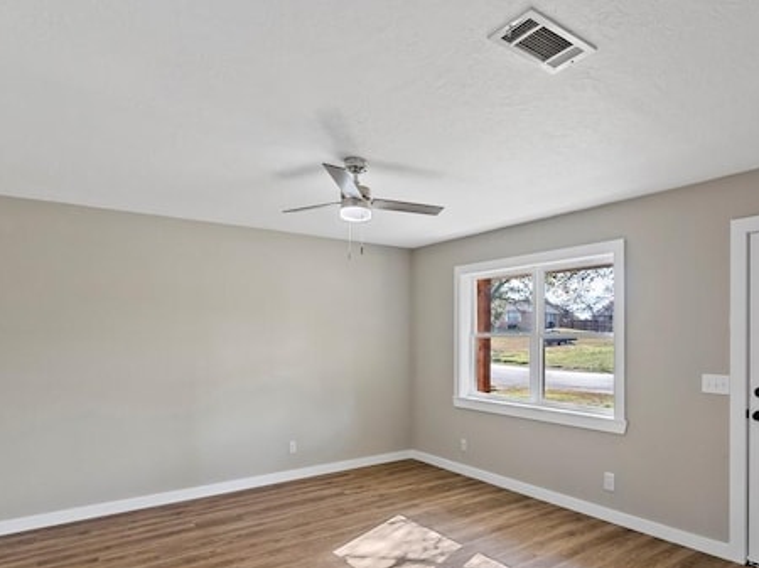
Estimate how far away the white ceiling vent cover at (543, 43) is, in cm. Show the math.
Endpoints: (490, 36), (595, 50)
True size ≈ 37.9 cm
Apparent size = √((595 − 490)² + (50 − 36)²) = 106 px
Focal length ≈ 500 px
Distance from the camera = focal length × true size / apparent size = 500 × 37.9 / 106 = 178.8 cm
